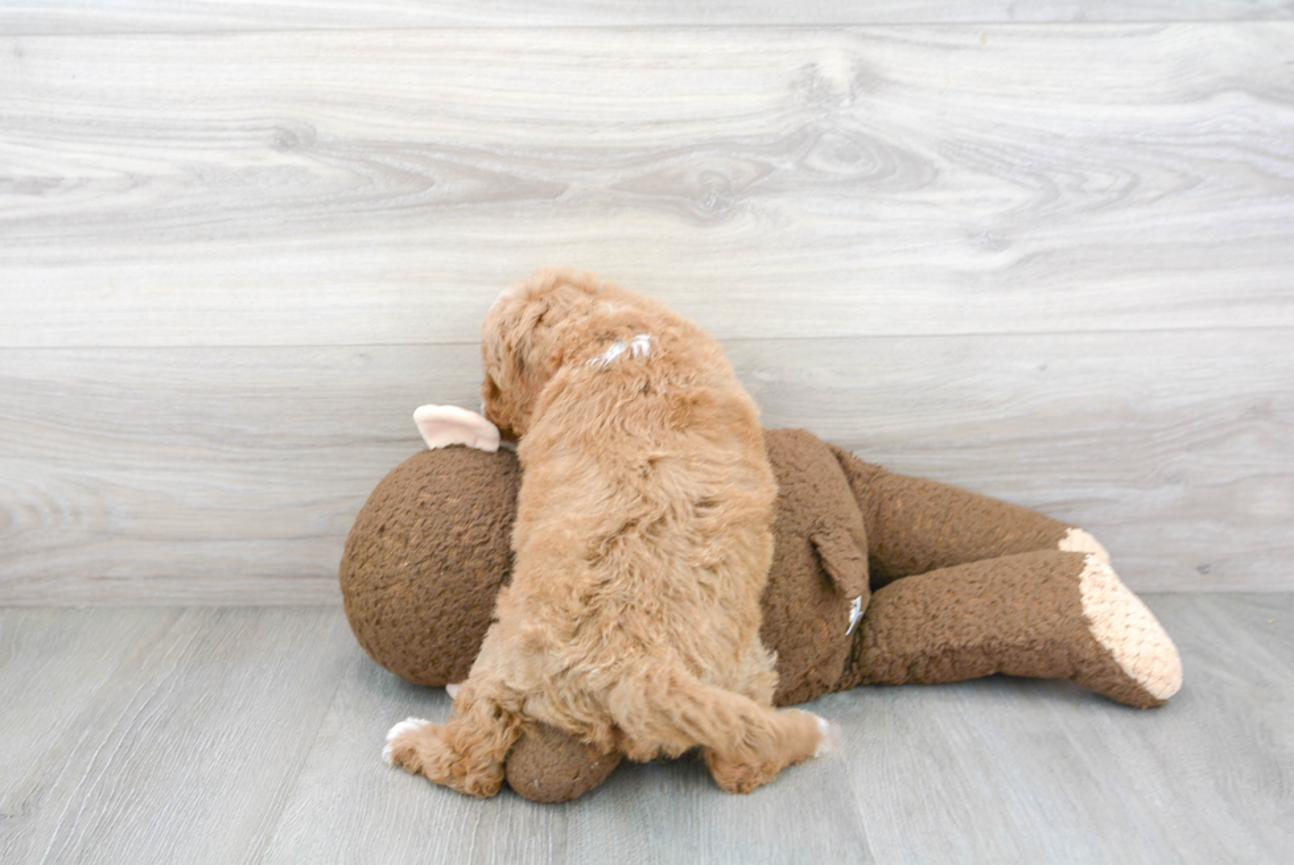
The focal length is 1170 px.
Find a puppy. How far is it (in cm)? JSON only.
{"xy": [623, 548], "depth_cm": 67.3}
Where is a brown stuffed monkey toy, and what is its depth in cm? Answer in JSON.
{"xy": [816, 598], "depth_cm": 76.7}
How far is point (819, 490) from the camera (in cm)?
79.6
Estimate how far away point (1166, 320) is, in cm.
86.7
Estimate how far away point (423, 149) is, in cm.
83.0
